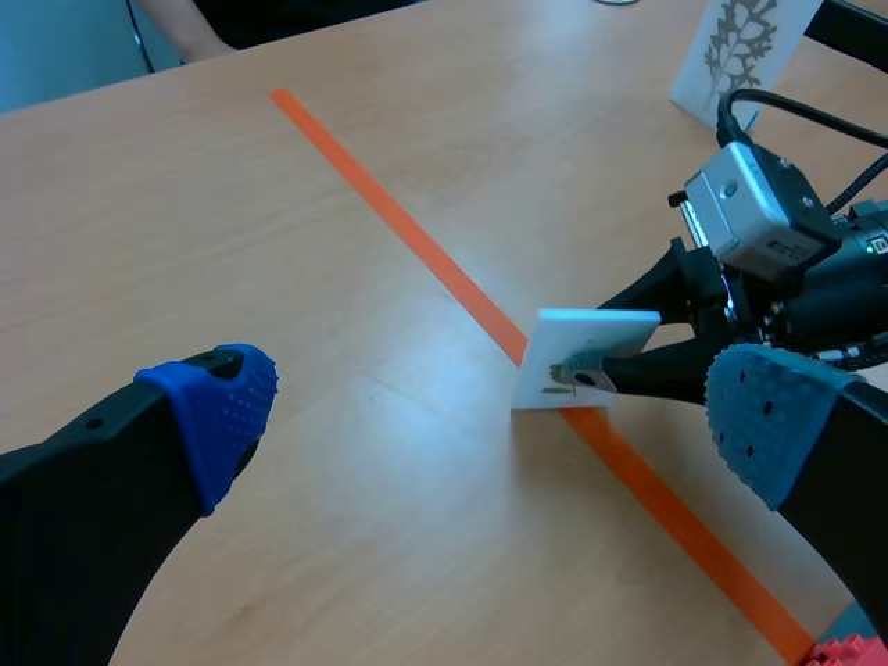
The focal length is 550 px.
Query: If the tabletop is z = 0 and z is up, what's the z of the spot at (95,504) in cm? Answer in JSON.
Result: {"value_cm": 22.0}
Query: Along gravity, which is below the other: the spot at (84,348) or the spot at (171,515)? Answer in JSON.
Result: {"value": "spot at (84,348)"}
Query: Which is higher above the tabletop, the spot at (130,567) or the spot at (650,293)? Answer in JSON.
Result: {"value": "spot at (130,567)"}
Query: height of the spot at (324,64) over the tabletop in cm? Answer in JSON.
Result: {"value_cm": 0.0}
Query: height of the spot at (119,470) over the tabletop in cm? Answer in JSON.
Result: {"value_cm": 22.0}
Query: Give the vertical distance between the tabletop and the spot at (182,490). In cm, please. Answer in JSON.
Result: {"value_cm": 20.4}
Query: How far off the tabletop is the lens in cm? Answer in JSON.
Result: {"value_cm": 29.3}
